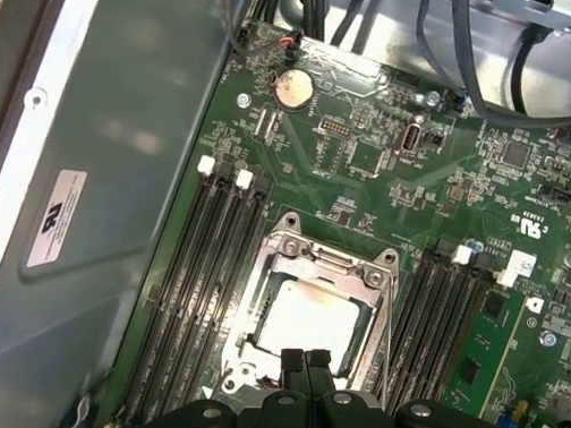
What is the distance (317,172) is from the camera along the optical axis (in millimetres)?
240

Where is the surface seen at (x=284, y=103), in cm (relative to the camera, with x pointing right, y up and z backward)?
(0.0, 5.8, -23.4)

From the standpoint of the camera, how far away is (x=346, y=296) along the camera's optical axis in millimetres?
235

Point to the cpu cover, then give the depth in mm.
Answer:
(300, 251), 237 mm

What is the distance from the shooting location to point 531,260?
0.239m

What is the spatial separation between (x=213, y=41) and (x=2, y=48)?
5.25 inches

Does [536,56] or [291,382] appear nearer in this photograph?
[291,382]

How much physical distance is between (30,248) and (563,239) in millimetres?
246

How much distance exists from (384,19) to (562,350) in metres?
0.204

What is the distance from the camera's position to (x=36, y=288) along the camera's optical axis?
0.137 meters

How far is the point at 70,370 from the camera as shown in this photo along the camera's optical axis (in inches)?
7.93

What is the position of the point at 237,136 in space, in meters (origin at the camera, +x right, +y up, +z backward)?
(-0.026, 0.042, -0.241)

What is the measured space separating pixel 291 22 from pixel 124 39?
0.150 meters

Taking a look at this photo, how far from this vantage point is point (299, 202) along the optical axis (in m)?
0.241

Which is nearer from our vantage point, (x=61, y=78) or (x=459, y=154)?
(x=61, y=78)

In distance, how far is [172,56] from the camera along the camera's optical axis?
0.558ft

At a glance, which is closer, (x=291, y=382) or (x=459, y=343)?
(x=291, y=382)

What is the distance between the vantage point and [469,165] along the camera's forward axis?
9.39 inches
